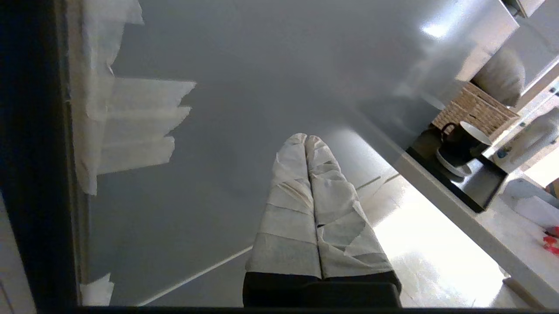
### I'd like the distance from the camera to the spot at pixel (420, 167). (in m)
approximately 0.667 metres

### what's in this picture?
A wrist-camera view of two gripper fingers wrapped in whitish tape in front of a smooth grey surface, with a black mug, a dark tray and a wicker basket on a light counter to the right.

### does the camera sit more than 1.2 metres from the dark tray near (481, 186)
no

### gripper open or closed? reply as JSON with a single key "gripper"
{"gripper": "closed"}

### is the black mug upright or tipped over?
The black mug is upright.

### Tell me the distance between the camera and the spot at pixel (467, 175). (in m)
approximately 0.706 metres

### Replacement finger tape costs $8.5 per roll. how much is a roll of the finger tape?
$8.5 per roll

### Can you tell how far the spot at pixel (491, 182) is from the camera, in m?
approximately 0.727 metres

